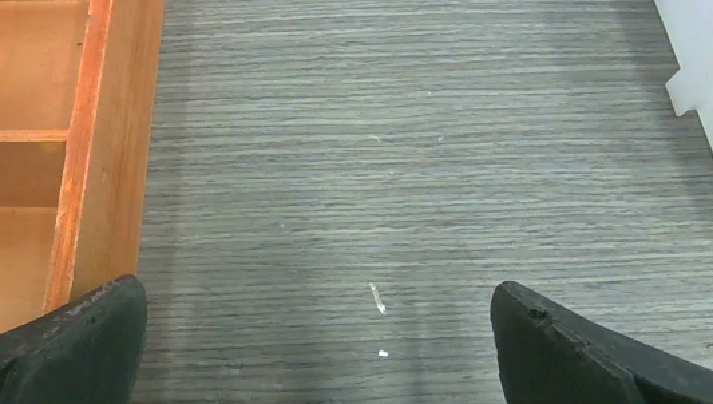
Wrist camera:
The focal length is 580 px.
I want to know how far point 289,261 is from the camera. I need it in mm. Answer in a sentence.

The estimated depth of point 289,261 from the camera is 190 millimeters.

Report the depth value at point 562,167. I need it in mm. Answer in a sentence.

Point 562,167 lies at roughly 209 millimeters from the camera.

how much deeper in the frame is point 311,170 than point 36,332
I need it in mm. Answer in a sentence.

Seen from the camera, point 311,170 lies further off than point 36,332 by about 101 millimeters.

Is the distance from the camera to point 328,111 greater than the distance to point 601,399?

Yes.

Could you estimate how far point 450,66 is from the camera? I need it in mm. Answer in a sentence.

Point 450,66 sits 223 millimeters from the camera.

